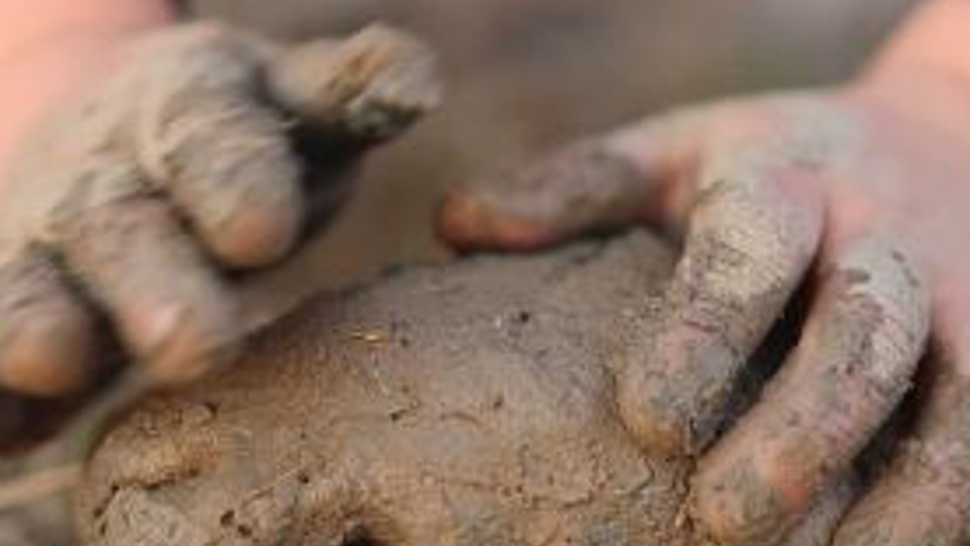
Question: Say the depth of the mud clump seen at 428,530.
A) 17.9 in B) 28.5 in C) 45.3 in D) 72.2 in
Answer: A

Question: how far between the mud clump seen at 428,530 and the spot at pixel 50,260
A) 6.4 in B) 2.8 in C) 4.3 in D) 9.7 in
Answer: B

Question: Estimate the distance between the camera and the spot at pixel 537,222.
A) 31.9 in B) 19.5 in
Answer: B

Question: I want to know how far the spot at pixel 537,222 is from the spot at pixel 856,264.
A) 4.5 in B) 2.3 in
Answer: B

Question: How far away from the viewer does the spot at pixel 54,239 sit?
A) 32.3 in B) 17.3 in C) 60.4 in D) 112.9 in
Answer: B

Question: Let me know the depth of the spot at pixel 856,264.
A) 64.7 in B) 119.9 in C) 18.8 in D) 34.9 in
Answer: C

